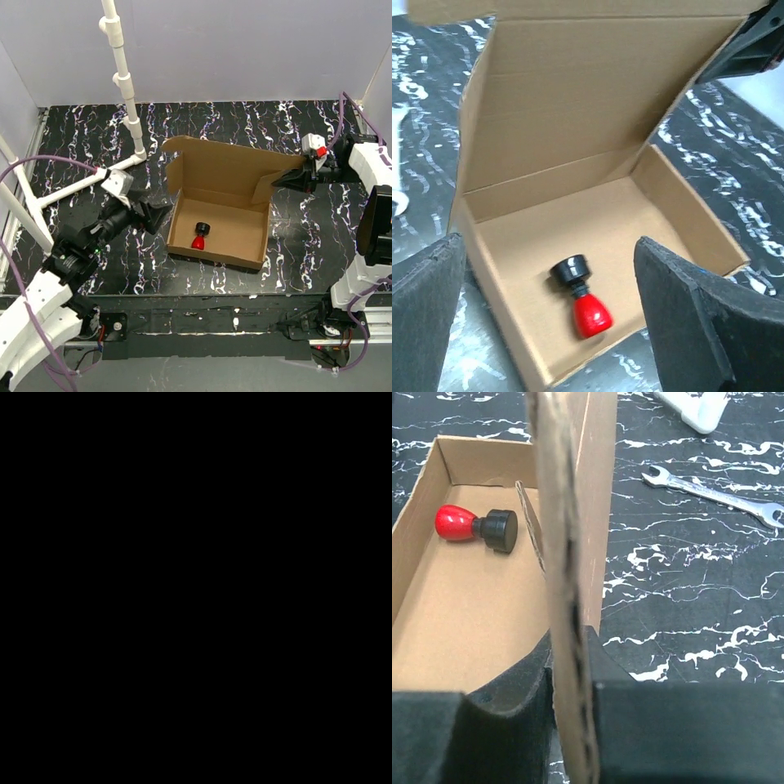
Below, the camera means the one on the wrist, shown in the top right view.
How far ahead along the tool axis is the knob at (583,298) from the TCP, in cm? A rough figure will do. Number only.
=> 7
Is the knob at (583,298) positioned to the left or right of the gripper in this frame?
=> right
